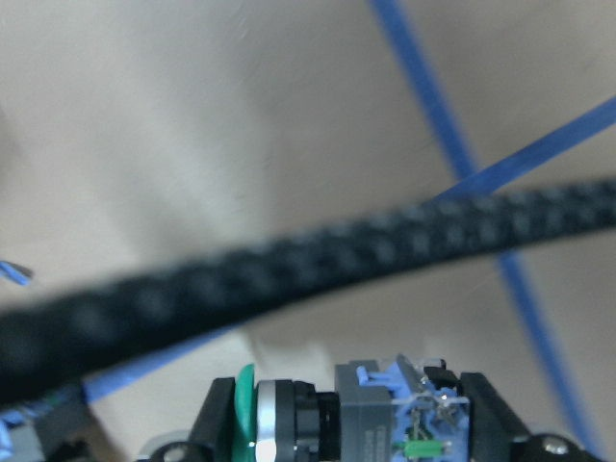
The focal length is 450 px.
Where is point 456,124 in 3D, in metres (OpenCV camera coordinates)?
(0.059, -0.044, 0.180)

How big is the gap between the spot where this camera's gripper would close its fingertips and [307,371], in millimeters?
39

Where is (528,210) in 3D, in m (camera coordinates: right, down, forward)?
(0.091, -0.009, 0.186)

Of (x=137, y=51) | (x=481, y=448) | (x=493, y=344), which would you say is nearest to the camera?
(x=481, y=448)

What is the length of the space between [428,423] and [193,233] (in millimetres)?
114

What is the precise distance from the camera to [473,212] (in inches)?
7.31

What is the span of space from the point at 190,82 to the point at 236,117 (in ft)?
0.073

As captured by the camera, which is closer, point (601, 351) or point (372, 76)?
point (372, 76)

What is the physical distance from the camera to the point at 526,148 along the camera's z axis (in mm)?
182

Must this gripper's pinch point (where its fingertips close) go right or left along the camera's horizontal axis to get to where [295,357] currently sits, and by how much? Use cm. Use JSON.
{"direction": "left", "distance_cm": 1.9}

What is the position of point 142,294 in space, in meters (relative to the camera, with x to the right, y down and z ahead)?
(-0.070, 0.025, 0.185)

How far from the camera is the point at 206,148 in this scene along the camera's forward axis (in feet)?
0.590

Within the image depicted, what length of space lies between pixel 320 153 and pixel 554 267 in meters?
0.111

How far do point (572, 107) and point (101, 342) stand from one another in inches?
8.31

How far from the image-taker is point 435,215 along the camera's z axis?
18.6 centimetres

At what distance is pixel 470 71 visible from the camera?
0.578 ft

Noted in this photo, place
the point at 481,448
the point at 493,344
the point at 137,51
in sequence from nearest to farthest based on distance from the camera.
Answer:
the point at 481,448 < the point at 137,51 < the point at 493,344

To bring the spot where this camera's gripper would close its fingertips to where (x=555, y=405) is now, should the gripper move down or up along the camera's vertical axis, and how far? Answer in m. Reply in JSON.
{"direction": "down", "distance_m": 0.021}

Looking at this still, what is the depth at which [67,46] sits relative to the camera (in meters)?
0.172

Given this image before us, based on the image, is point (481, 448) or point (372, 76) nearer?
point (481, 448)

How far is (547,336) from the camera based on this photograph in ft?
0.642

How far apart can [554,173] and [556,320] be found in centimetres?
6.4

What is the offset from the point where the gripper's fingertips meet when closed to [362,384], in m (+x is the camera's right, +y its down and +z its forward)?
(0.004, -0.010, -0.022)

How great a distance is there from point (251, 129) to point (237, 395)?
10.0 centimetres

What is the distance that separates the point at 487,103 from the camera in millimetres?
178

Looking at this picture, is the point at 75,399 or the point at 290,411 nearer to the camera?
the point at 290,411

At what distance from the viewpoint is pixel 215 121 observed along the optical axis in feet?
0.584
